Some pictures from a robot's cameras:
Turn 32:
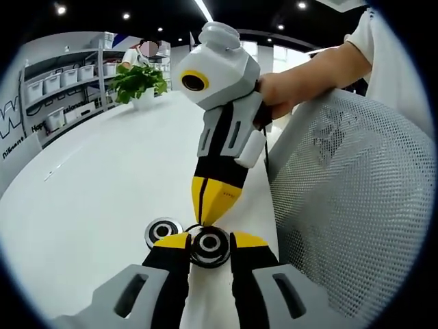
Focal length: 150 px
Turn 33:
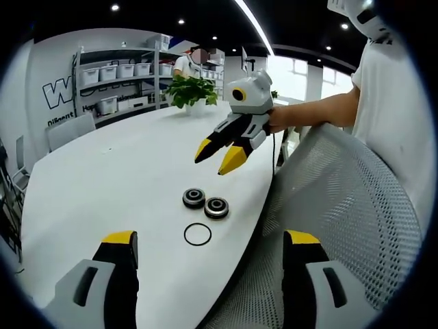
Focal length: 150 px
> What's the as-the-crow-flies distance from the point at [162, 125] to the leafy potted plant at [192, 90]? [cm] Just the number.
31.2
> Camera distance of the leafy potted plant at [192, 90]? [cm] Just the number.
84.0
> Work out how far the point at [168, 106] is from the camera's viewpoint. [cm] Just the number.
268.4
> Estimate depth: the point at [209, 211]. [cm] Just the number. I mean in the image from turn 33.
24.0
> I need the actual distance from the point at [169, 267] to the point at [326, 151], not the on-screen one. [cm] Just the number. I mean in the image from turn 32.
21.0
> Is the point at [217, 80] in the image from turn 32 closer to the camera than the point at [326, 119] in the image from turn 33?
yes
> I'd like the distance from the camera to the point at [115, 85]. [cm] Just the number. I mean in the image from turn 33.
189.9
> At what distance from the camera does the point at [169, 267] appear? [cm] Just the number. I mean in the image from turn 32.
5.8
